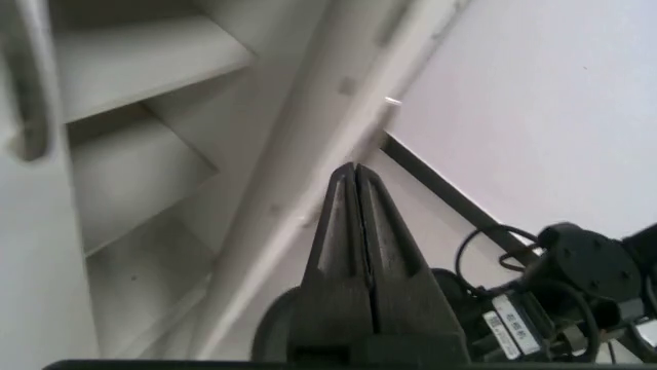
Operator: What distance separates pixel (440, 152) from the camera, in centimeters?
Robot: Maybe 106.0 centimeters.
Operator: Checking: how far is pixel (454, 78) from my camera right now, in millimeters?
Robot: Close to 930 millimeters.
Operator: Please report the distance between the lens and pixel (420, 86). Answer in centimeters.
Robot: I'd say 98.8 centimeters.
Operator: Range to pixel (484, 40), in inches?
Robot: I'd estimate 33.5 inches.
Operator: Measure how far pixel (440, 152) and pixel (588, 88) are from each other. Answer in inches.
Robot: Straight line: 15.8 inches.
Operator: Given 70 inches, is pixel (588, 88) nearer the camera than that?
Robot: Yes
